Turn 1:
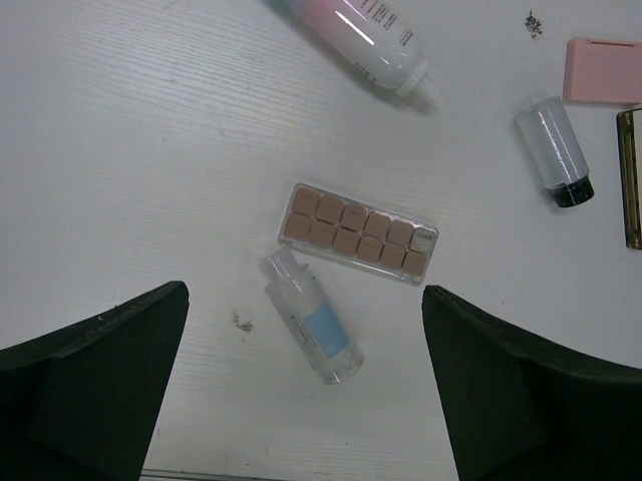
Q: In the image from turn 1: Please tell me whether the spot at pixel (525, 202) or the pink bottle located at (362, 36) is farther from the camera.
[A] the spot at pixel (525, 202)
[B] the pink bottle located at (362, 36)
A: A
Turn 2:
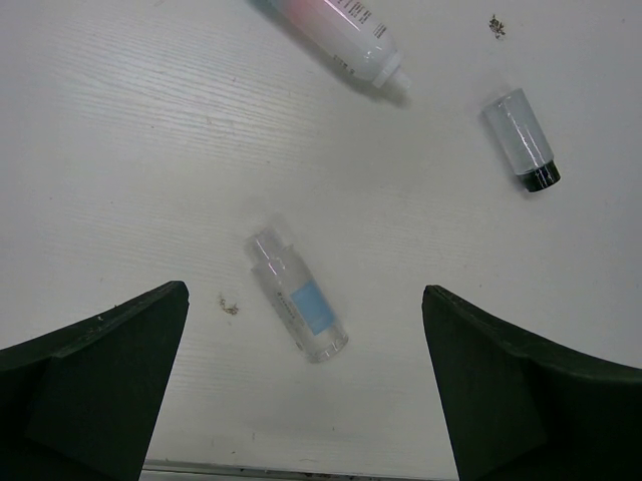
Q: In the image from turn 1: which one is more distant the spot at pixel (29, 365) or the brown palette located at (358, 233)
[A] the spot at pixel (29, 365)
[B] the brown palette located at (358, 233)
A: B
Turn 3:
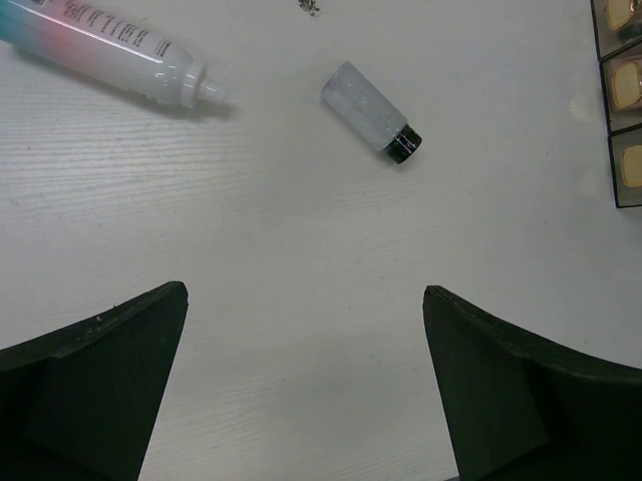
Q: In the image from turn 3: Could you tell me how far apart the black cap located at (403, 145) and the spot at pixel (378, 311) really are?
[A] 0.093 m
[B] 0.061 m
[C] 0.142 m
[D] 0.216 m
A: C
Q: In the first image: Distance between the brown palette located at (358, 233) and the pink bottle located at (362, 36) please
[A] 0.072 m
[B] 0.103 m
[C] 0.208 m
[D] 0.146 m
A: D
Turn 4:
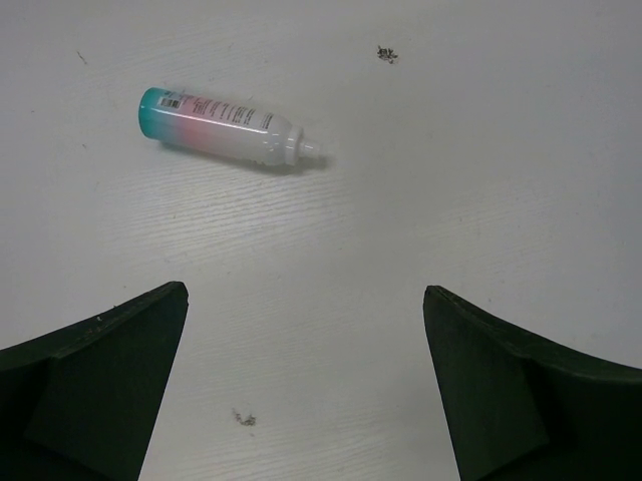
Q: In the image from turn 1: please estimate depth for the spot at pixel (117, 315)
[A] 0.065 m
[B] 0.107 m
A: B
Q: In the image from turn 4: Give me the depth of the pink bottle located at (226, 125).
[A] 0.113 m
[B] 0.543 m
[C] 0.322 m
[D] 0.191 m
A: C
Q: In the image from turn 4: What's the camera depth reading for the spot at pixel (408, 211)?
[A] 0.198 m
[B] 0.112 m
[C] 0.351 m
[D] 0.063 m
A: C
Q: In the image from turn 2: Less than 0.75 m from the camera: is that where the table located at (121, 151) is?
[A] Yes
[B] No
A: A
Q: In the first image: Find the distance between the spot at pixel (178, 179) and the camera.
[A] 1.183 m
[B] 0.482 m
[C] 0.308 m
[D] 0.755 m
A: C
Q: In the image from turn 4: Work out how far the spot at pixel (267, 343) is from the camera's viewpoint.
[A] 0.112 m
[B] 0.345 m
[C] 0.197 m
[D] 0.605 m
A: B
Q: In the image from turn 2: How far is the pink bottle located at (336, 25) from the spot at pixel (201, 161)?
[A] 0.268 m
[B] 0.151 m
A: B
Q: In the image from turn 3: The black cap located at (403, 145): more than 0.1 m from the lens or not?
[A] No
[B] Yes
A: B
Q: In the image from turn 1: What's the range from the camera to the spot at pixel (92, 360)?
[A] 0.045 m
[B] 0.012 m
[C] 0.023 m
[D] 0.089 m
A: D
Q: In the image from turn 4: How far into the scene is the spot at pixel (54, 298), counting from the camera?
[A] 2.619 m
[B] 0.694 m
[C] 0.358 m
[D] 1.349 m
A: C
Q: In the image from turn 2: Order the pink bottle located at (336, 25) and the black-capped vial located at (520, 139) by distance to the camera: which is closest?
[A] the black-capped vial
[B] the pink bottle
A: B
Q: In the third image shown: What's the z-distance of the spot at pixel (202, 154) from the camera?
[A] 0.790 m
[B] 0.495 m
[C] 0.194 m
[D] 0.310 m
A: D
